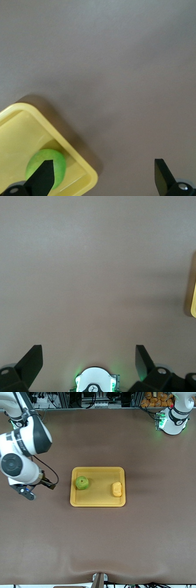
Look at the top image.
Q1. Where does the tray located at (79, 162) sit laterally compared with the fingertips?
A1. Left by 6.7 cm.

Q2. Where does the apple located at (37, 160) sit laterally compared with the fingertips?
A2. Left by 14.0 cm.

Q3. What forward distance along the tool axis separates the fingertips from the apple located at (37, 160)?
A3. Approximately 16.2 cm.

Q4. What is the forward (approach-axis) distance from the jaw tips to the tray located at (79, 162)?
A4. Approximately 20.3 cm.

